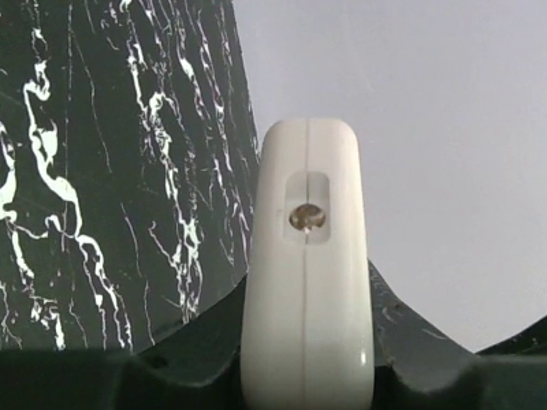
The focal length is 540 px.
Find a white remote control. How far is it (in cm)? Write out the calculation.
Position in the image: (305, 274)
Edge pixels: (249, 271), (367, 271)
Size in pixels = 367 − 249 = 118 px
Physical size ≈ 1.6 cm
Depth = focal length × physical size ÷ size in pixels = 540 × 1.6 ÷ 118 = 7.3 cm
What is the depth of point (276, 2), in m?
0.69
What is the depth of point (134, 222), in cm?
37.1
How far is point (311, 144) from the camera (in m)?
0.09
